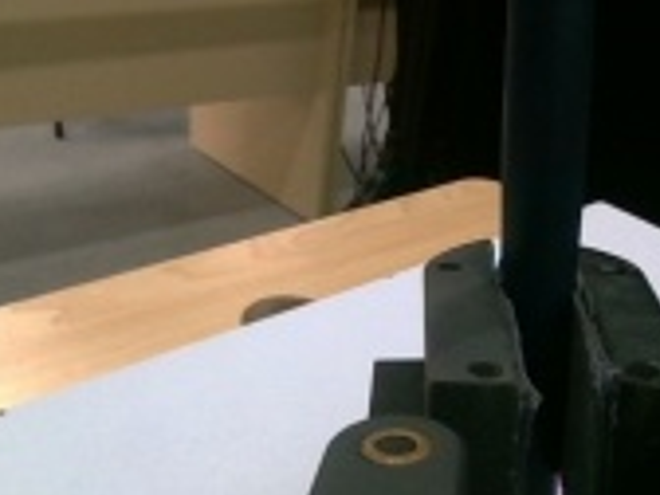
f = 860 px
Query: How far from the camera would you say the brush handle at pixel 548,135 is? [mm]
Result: roughly 91 millimetres
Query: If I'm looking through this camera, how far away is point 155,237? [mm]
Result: roughly 1930 millimetres
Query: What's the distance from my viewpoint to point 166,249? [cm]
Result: roughly 188.6 centimetres
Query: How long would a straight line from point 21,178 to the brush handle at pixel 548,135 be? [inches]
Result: roughly 86.2 inches
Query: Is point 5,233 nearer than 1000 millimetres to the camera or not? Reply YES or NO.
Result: NO
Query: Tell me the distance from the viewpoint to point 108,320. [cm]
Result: roughly 42.9 centimetres
